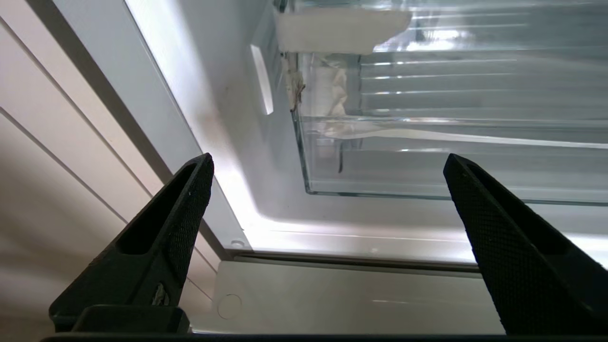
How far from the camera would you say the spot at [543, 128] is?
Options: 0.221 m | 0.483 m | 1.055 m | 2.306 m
0.221 m

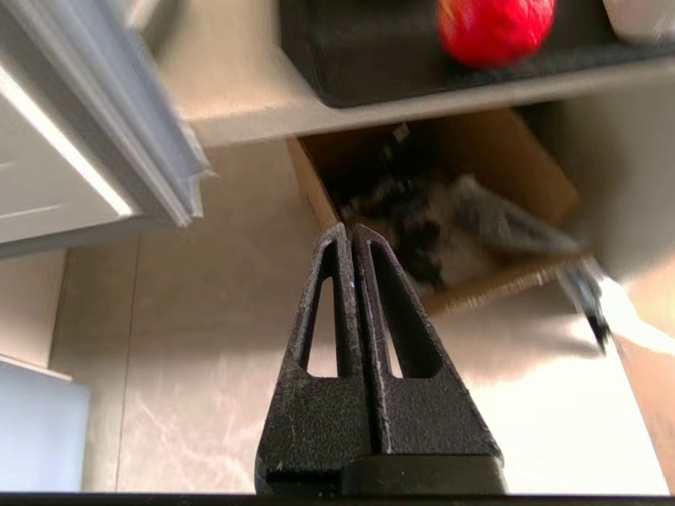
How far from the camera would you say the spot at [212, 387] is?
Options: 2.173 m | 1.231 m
1.231 m

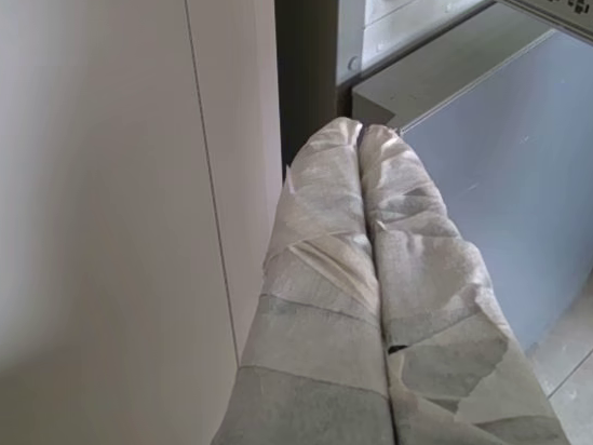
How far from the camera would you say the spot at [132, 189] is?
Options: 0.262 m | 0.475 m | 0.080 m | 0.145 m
0.475 m

